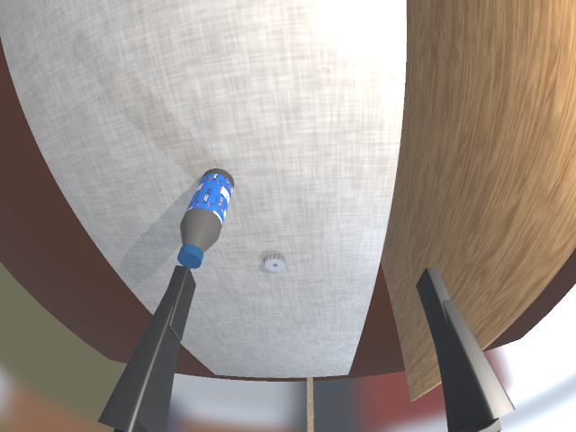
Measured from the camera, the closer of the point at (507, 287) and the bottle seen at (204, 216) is the bottle seen at (204, 216).
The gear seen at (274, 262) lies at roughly 529 mm from the camera.
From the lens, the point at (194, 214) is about 322 mm away.
